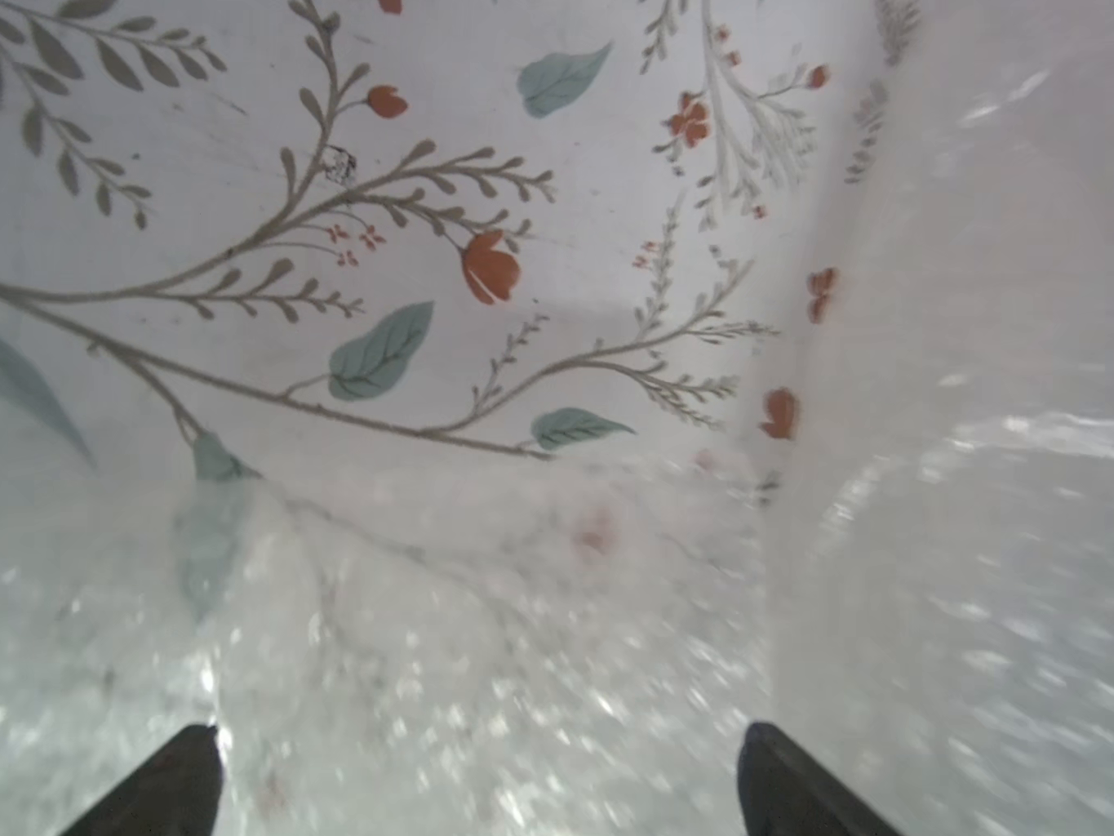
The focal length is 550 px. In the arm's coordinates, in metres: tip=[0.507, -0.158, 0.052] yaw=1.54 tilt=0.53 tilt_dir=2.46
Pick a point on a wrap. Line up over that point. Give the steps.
Wrap: at (426, 763)
Spot straight below the gripper: (434, 644)
Error right in the image ≈ -0.002 m
Error up in the image ≈ -0.029 m
Image right, in the arm's axes = (cos(yaw), sin(yaw)) = (cos(1.54), sin(1.54)) = (0.031, 1.000)
Image up, in the arm's axes = (-sin(yaw), cos(yaw)) = (-1.000, 0.031)
Move = error right · image right + error up · image up = -0.002 · (0.031, 1.000) + (-0.029) · (-1.000, 0.031) = (0.029, -0.003) m
Target = tip + move = (0.507, -0.158) + (0.029, -0.003) = (0.536, -0.161) m
Distance to move = √(0.029² + (-0.003)²) = 0.029 m
Lined up to begin with (within 0.02 m)? 0.029 ≥ 0.02, so no
